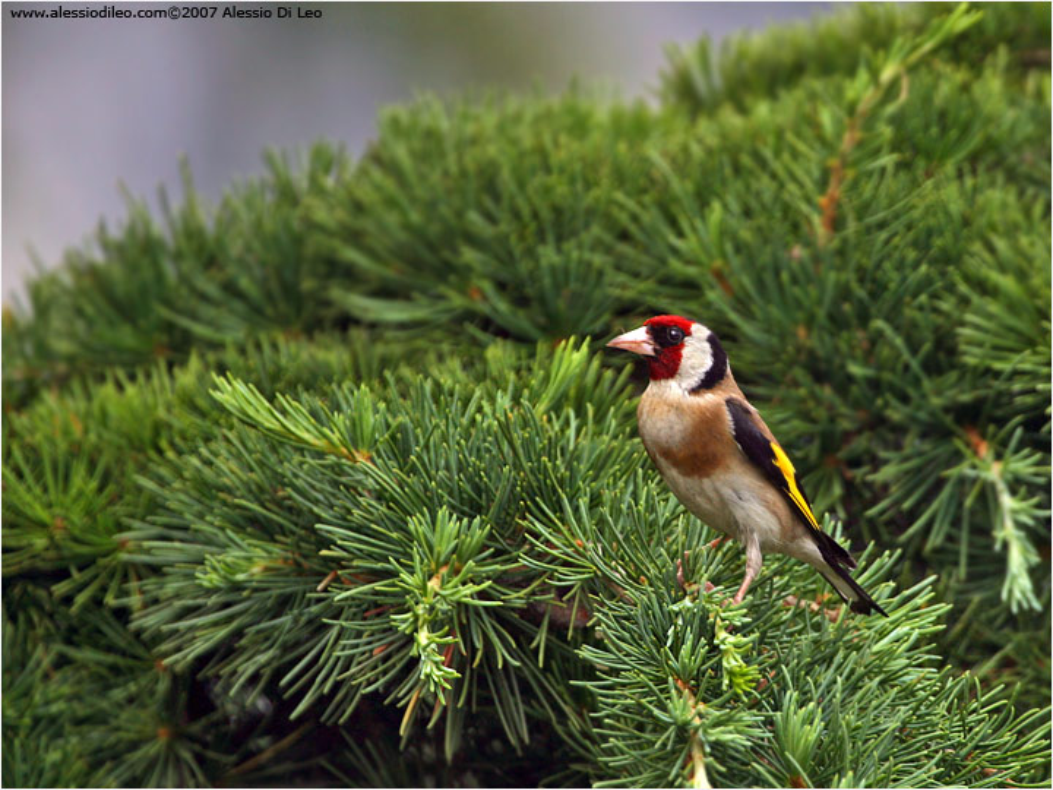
What's the depth to the bird? 53.4 cm.
Estimate, in the real 3D scene, the distance from the bird at <727, 457> to the point at <922, 288>. 11.1 cm.
How far does the point at <825, 647> sit from the point at <929, 397>? 13.3 cm.
Which of the point at <887, 635> or the point at <922, 288> is the shorter distance from the camera? The point at <887, 635>.
